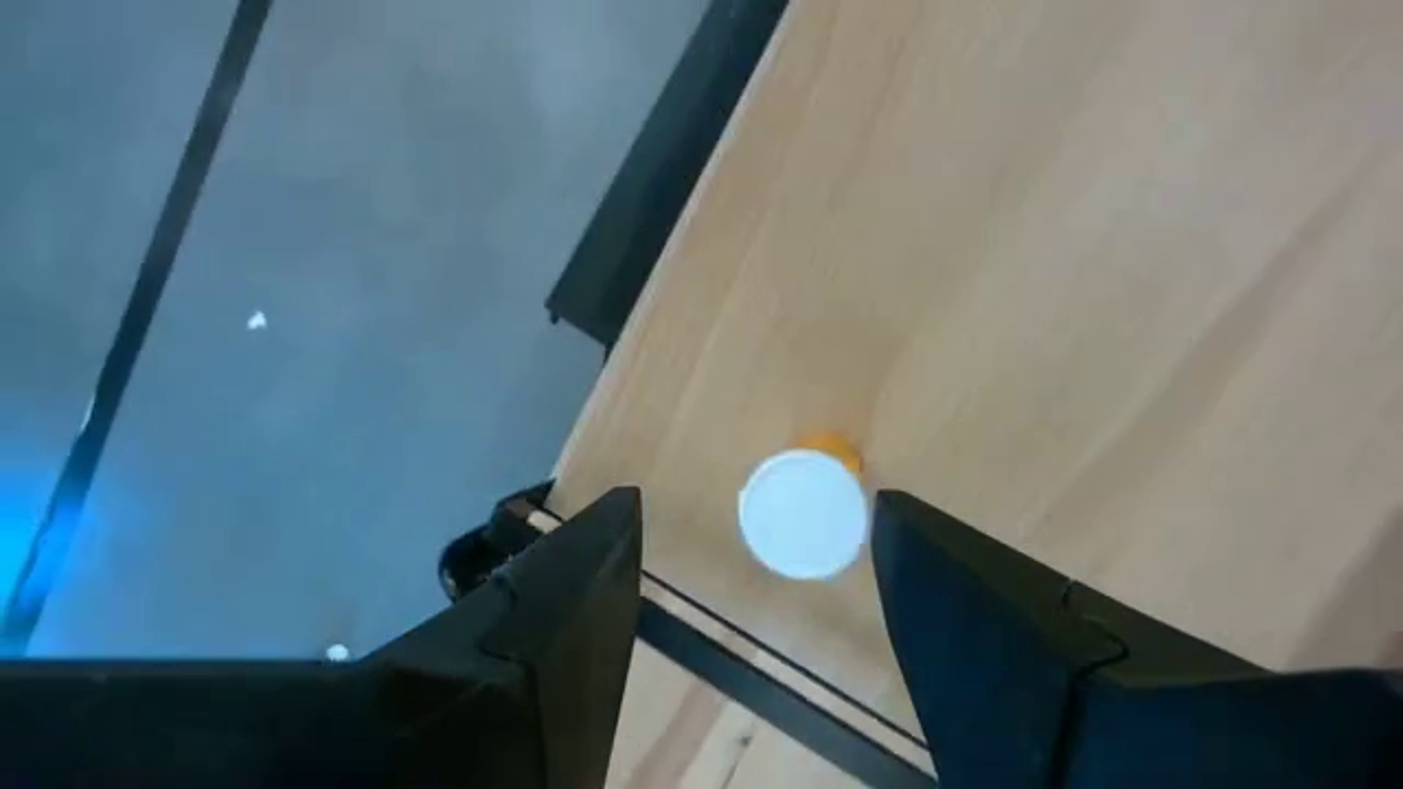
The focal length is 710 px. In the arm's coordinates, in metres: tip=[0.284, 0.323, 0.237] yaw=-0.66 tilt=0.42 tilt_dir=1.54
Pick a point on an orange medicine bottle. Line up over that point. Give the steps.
Orange medicine bottle: pixel (803, 516)
Where the gripper would land: (812, 479)
Error right in the image ≈ -0.002 m
Error up in the image ≈ -0.009 m
Image right, in the arm's axes = (cos(yaw), sin(yaw)) = (cos(-0.66), sin(-0.66)) = (0.790, -0.613)
Image up, in the arm's axes = (-sin(yaw), cos(yaw)) = (0.613, 0.790)
Move = error right * image right + error up * image up = -0.002 * (0.790, -0.613) + (-0.009) * (0.613, 0.790) = (-0.007, -0.006) m
New position = tip + move = (0.284, 0.323) + (-0.007, -0.006) = (0.277, 0.317) m
Distance to move = sqrt((-0.007)^2 + (-0.006)^2) = 0.009 m
Lined up to begin with (within 0.02 m)? 0.009 < 0.02, so yes
